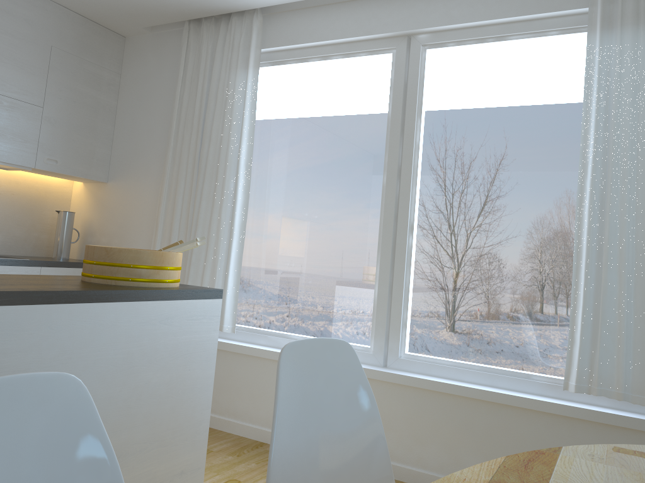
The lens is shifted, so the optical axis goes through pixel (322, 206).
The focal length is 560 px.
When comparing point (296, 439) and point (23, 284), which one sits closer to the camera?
point (296, 439)

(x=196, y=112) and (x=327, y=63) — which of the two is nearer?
(x=327, y=63)

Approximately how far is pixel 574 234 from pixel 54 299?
7.30 feet

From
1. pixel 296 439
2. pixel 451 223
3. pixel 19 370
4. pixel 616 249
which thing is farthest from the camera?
pixel 451 223

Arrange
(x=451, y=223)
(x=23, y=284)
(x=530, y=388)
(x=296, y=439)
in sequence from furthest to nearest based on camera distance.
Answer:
(x=451, y=223), (x=530, y=388), (x=23, y=284), (x=296, y=439)

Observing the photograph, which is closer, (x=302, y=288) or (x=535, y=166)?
(x=535, y=166)

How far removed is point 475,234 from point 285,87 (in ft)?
5.21

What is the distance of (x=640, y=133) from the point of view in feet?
8.25

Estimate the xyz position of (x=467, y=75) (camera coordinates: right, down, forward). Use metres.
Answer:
(0.81, -0.73, 3.11)

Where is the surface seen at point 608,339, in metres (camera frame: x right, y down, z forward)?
(1.25, 0.59, 2.45)

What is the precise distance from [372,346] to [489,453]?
0.80m

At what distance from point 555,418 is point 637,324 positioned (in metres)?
0.59

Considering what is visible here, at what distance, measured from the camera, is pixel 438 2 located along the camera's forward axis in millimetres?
3147

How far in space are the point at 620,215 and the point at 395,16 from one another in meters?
1.65

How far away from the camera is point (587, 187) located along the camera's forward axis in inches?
103

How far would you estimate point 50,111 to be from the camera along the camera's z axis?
12.5 feet

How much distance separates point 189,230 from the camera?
145 inches

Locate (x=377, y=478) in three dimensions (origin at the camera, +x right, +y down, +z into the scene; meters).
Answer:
(0.15, 0.72, 1.47)

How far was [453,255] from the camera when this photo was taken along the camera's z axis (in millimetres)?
3019

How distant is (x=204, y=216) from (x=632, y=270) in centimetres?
244

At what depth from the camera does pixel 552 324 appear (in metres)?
2.75

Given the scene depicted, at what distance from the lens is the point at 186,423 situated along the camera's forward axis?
7.09ft

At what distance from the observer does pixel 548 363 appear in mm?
2733
